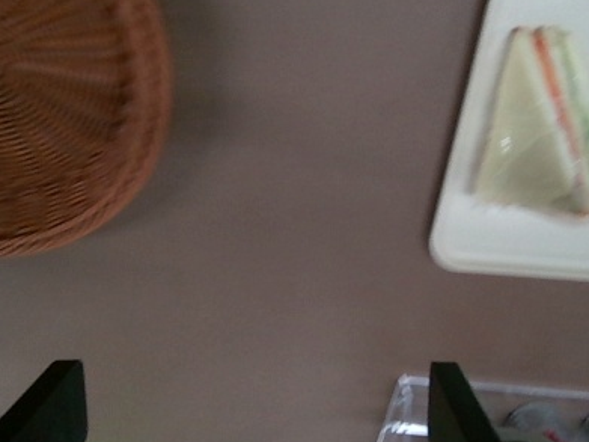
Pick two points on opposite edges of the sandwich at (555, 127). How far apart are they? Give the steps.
Physical size: about 13.6 cm
Edges: (542, 210), (570, 40)
Size in pixels = sqrt((570 - 542)^2 + (210 - 40)^2) = 172 px
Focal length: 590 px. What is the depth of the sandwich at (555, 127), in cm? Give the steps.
Distance from the camera = focal length * physical size / size in pixels = 590 * 13.6 / 172 = 46.7 cm
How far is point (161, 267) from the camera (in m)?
0.527
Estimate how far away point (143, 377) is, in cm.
58.4
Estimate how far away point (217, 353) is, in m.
0.574
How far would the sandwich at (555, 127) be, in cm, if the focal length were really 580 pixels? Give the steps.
Distance from the camera = focal length * physical size / size in pixels = 580 * 13.6 / 172 = 45.9 cm
